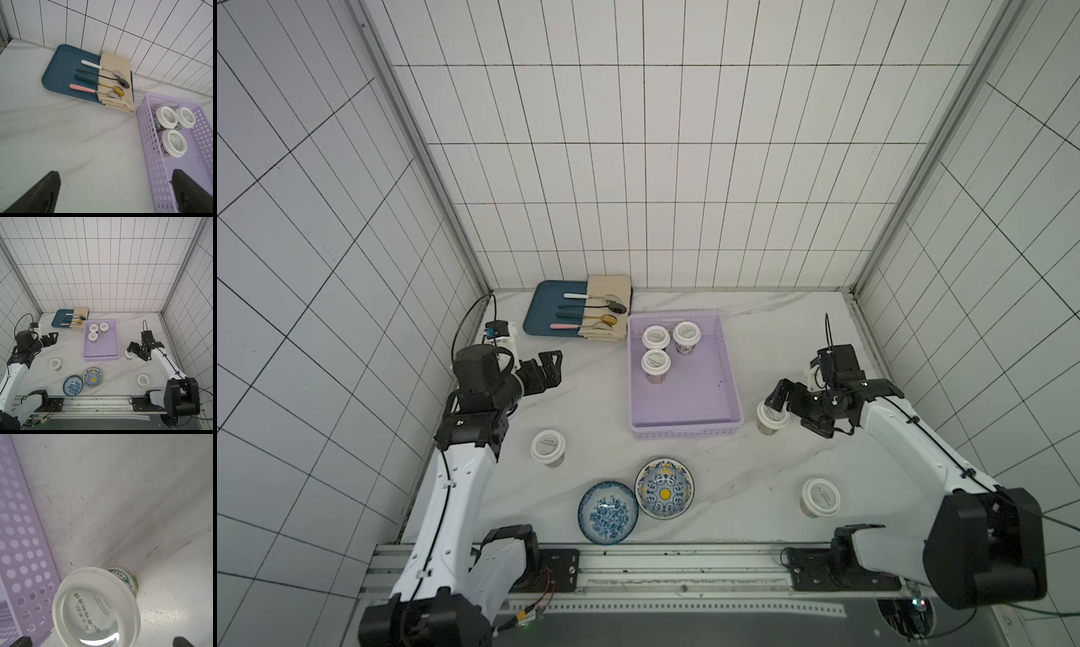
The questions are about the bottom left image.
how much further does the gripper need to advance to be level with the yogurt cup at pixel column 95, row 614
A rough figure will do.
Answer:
Around 24 mm to go.
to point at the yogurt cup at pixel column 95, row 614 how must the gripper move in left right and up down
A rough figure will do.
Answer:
Just 6 mm left and 0 mm up.
